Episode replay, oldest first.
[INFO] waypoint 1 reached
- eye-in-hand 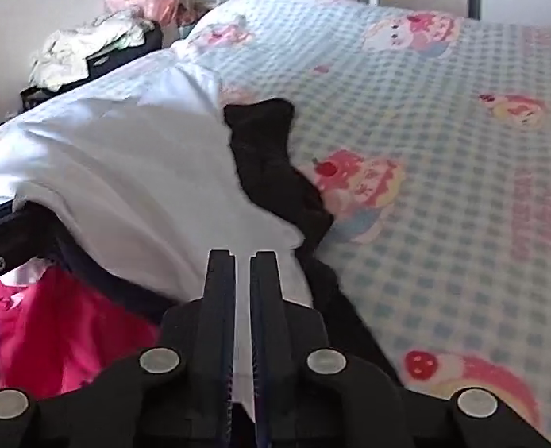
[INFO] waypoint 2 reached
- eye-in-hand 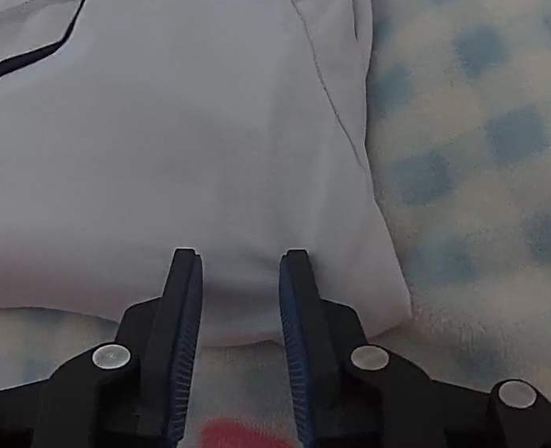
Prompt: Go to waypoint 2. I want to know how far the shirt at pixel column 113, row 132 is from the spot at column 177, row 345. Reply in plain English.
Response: The Euclidean distance from the shirt at pixel column 113, row 132 to the spot at column 177, row 345 measures 93 millimeters.

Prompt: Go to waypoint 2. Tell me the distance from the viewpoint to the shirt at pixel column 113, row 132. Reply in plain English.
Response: The shirt at pixel column 113, row 132 lies at roughly 155 millimeters from the camera.

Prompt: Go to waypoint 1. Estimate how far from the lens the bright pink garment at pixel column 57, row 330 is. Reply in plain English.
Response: The z-distance from the camera to the bright pink garment at pixel column 57, row 330 is 278 millimeters.

